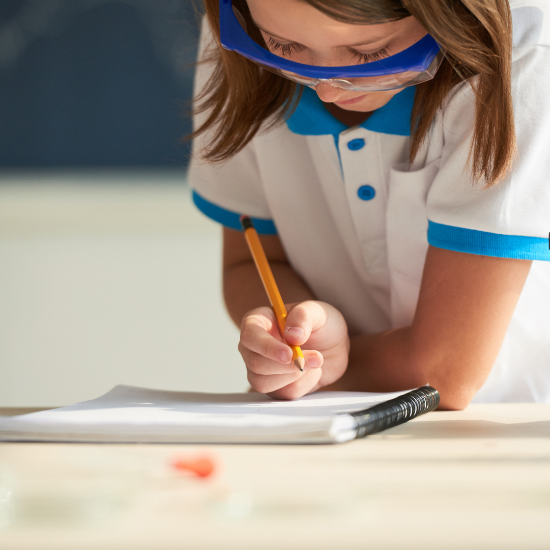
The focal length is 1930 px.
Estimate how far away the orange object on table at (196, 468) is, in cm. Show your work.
Edges: (176, 459), (213, 472)
Real size ≈ 2.3 cm
Size in pixels = √((213 − 176)² + (472 − 459)²) = 39 px
Distance from the camera = focal length × real size / size in pixels = 1930 × 2.3 / 39 = 113.8 cm
